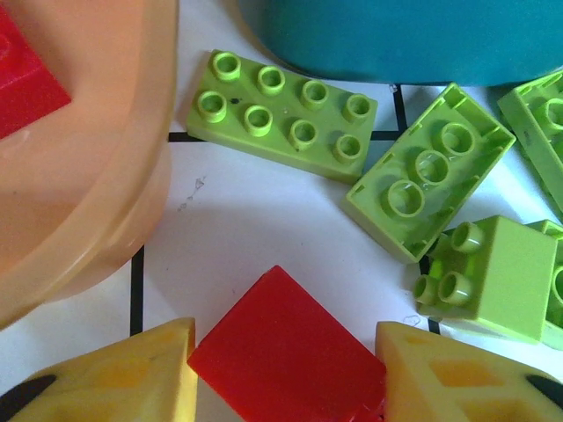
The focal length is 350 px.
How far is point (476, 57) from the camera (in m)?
0.115
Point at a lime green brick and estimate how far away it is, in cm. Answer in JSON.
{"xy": [266, 112], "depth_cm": 11.5}
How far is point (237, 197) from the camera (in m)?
0.123
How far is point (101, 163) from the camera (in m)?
0.116
